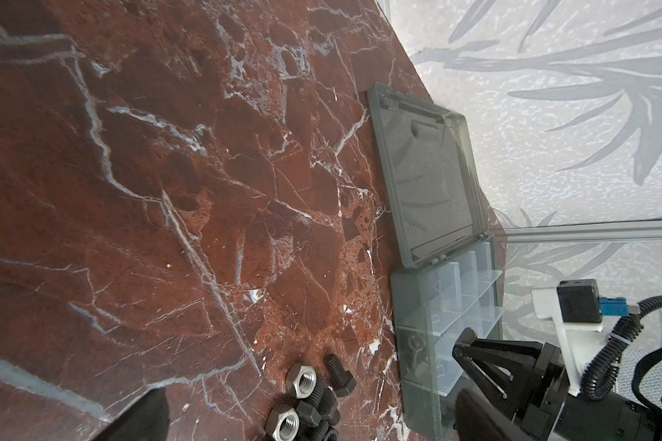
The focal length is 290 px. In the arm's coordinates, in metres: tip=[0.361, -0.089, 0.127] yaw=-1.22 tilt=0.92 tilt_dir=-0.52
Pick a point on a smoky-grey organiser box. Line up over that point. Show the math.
Smoky-grey organiser box: pixel (444, 285)
Spot straight below the gripper: (177, 344)
Gap right in the picture ≈ 0.287 m
Gap up in the picture ≈ 0.025 m
Picture right, in the arm's axes = (cos(yaw), sin(yaw)) = (cos(-1.22), sin(-1.22)) = (0.344, -0.939)
Picture up, in the arm's axes = (-sin(yaw), cos(yaw)) = (0.939, 0.344)
Move = gap right * picture right + gap up * picture up = 0.287 * (0.344, -0.939) + 0.025 * (0.939, 0.344) = (0.122, -0.261) m
New position = tip + move = (0.361, -0.089) + (0.122, -0.261) = (0.483, -0.350) m
Length of the move = sqrt(0.122^2 + (-0.261)^2) = 0.288 m
Lined up to begin with (within 0.02 m)? 0.288 >= 0.02, so no
